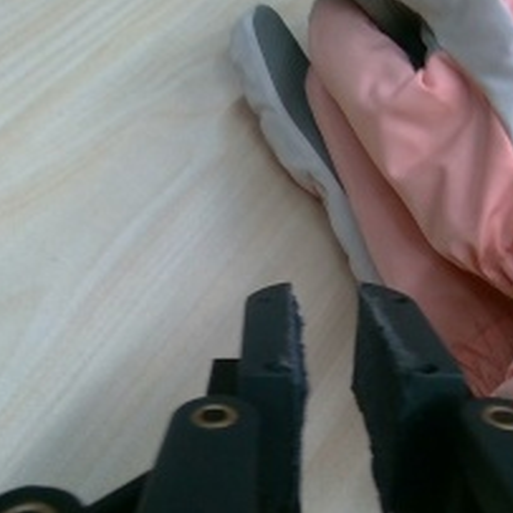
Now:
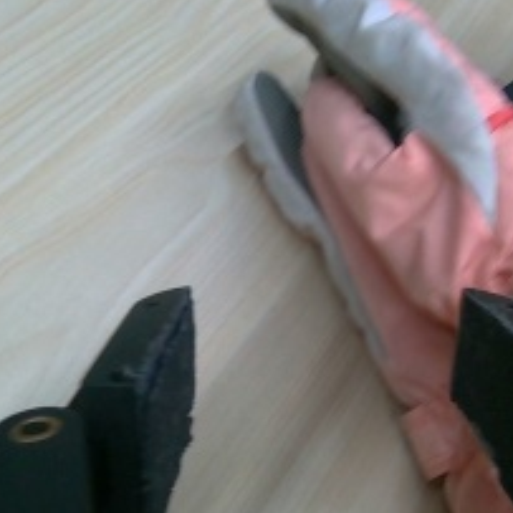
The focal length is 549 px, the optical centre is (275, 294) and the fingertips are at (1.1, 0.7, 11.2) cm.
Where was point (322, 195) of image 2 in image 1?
[327, 133]
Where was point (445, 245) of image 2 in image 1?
[471, 185]
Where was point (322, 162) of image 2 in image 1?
[329, 91]
